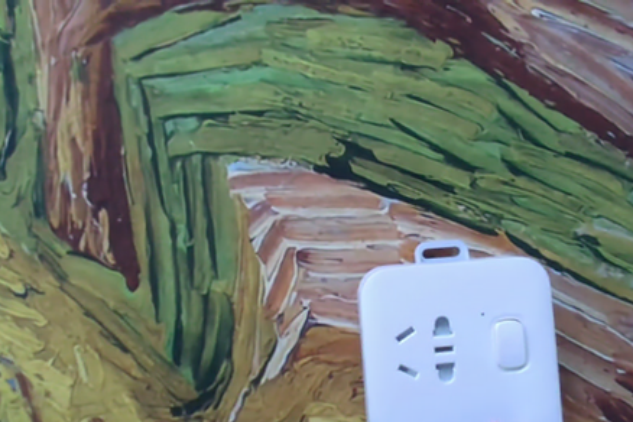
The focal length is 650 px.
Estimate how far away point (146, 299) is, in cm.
26.0
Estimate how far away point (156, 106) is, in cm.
26.0
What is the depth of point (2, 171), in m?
0.26
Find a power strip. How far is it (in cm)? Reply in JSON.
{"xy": [458, 341], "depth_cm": 24.1}
